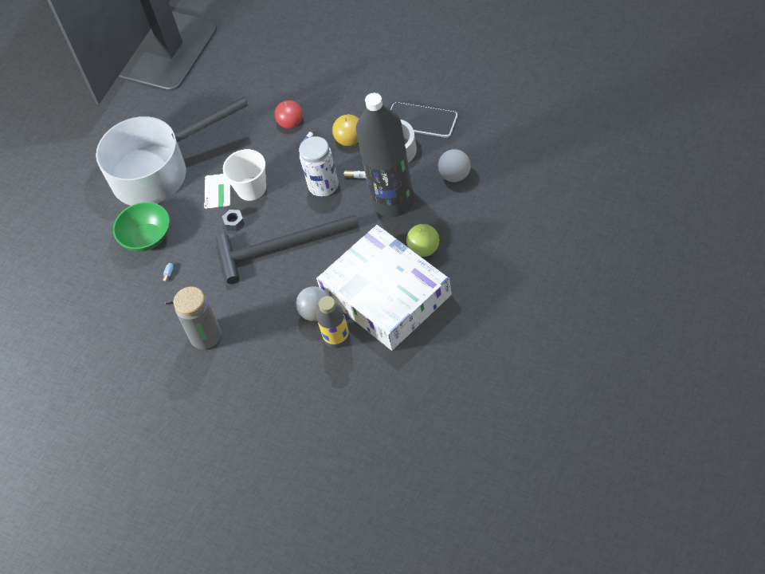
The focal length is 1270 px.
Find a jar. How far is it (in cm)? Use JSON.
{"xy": [197, 317], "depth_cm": 237.7}
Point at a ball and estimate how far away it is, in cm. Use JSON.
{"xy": [309, 302], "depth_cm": 242.8}
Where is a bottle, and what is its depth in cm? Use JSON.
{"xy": [332, 323], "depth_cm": 236.7}
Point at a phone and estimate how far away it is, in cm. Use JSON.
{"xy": [426, 119], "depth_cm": 271.3}
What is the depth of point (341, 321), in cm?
238.0
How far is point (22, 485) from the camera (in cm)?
236.1
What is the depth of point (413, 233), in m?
2.49
